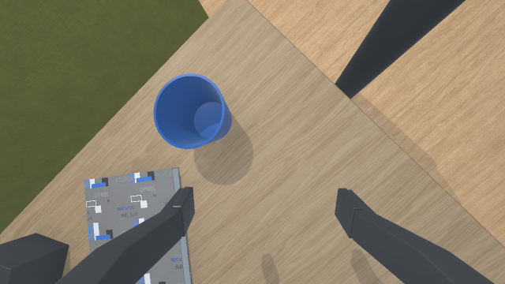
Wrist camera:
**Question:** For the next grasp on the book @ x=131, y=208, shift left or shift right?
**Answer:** Left

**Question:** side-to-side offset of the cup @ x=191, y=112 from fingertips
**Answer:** Left by 9.9 cm

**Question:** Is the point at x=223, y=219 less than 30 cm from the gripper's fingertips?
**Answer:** Yes

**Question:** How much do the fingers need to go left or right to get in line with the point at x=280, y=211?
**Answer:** Right by 3.0 cm

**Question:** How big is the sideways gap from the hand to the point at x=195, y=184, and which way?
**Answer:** Left by 9.5 cm

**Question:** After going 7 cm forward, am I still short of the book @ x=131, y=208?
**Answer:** Yes

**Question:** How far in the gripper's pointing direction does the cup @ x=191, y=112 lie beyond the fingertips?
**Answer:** Around 17.2 cm

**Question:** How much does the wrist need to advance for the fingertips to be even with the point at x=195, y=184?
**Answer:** Around 15.0 cm

